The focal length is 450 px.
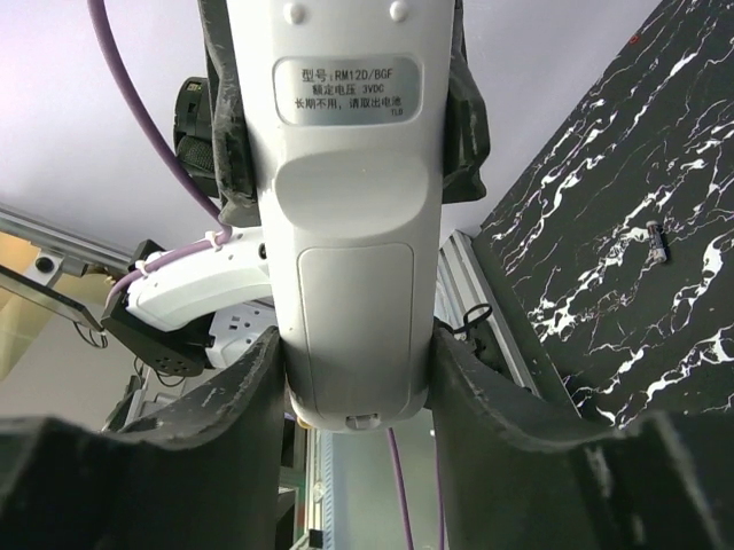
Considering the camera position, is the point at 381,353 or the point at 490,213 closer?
the point at 381,353

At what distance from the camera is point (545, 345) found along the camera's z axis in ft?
1.639

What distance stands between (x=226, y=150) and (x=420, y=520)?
1.932 ft

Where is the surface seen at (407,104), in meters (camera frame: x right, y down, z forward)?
(0.007, -0.034, 0.088)

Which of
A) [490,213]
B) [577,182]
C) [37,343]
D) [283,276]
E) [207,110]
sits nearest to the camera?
[283,276]

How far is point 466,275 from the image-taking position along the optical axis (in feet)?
2.261

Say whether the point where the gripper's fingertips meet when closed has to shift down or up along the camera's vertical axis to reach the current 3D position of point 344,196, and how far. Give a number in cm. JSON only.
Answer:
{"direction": "up", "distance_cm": 3.7}

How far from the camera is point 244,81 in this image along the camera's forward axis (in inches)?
3.48

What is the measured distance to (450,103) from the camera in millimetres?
95

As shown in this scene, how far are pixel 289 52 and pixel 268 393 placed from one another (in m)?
0.070

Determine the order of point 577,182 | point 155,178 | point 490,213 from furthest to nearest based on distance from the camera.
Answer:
point 490,213, point 155,178, point 577,182

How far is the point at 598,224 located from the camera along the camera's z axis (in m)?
0.495

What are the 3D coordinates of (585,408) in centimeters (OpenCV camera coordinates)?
(20.4, 12.3, 42.5)

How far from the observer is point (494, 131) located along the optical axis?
2.150 feet

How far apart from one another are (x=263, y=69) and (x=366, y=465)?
2.435ft

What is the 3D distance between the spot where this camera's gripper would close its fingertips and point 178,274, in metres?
0.279

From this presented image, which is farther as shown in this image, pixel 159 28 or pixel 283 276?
pixel 159 28

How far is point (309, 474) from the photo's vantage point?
36.74 inches

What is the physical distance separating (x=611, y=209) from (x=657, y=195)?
0.051 metres

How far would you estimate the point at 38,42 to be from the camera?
553 mm

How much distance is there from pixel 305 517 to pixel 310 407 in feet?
2.836

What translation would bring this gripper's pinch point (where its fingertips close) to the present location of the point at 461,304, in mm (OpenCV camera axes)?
(136, 17, 520)

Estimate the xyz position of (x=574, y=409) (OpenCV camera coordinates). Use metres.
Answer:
(0.198, 0.127, 0.436)

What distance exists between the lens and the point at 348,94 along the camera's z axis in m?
0.085

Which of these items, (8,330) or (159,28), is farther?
(8,330)

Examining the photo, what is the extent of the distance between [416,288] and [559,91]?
2.058ft

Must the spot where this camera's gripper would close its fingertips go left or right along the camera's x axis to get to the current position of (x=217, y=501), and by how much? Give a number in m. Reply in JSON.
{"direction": "left", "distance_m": 0.021}
